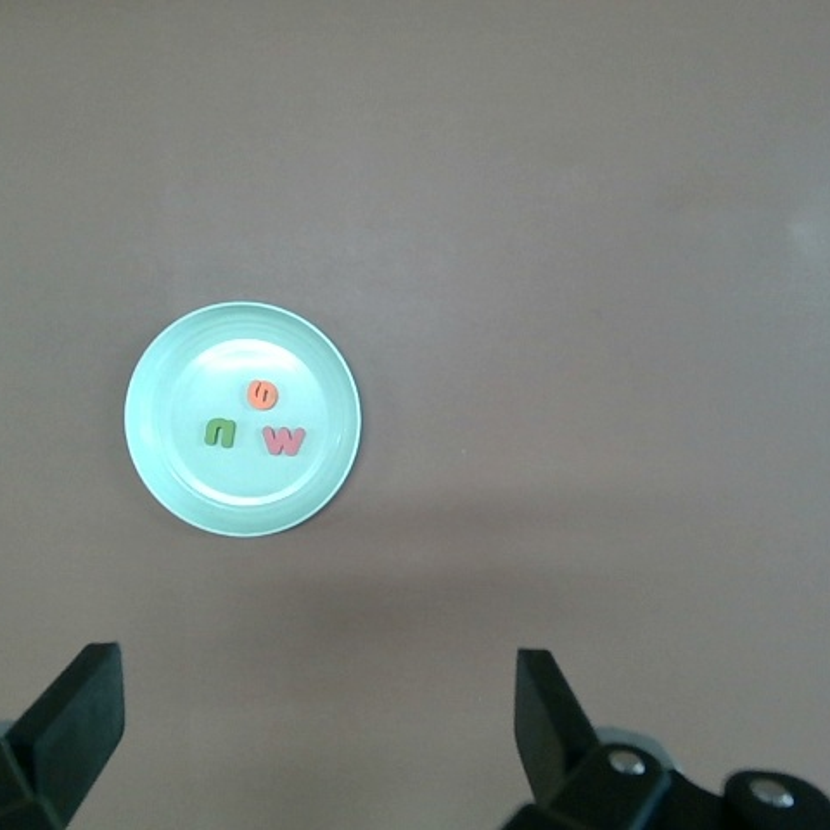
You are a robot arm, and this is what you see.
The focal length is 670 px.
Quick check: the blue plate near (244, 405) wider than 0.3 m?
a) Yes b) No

b) No

